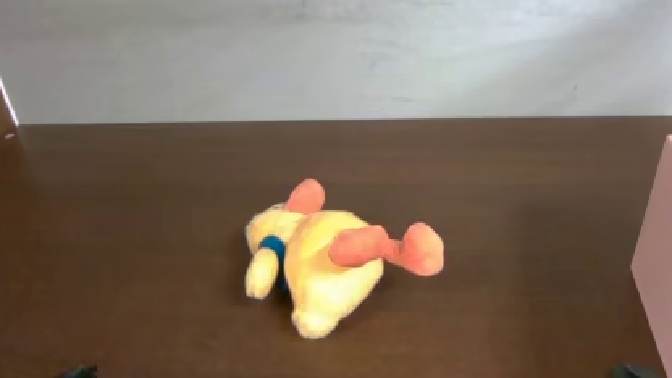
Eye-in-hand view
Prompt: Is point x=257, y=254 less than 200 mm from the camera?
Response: no

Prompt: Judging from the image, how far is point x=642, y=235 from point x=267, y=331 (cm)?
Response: 25.7 cm

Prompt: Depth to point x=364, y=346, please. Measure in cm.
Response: 32.1 cm

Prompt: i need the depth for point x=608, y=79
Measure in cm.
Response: 55.8 cm

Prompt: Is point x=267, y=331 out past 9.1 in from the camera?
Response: yes

